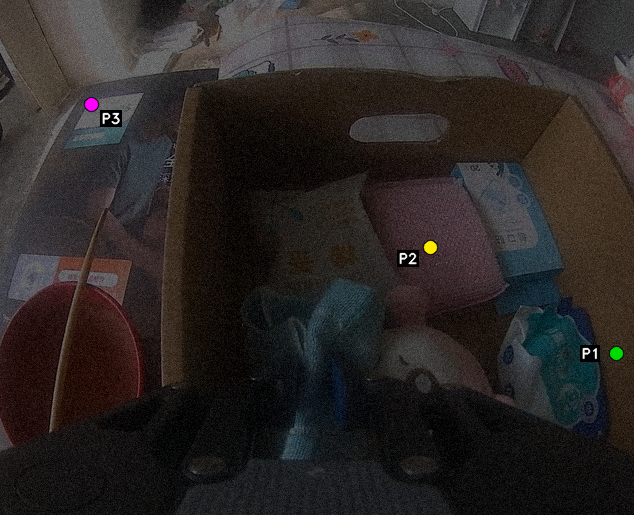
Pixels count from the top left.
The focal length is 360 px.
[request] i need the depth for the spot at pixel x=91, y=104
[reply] Around 43.0 cm
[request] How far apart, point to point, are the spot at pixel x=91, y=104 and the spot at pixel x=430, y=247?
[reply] Around 51.3 cm
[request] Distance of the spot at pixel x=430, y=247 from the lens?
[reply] Around 24.0 cm
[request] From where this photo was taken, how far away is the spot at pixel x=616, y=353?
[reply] Around 18.8 cm
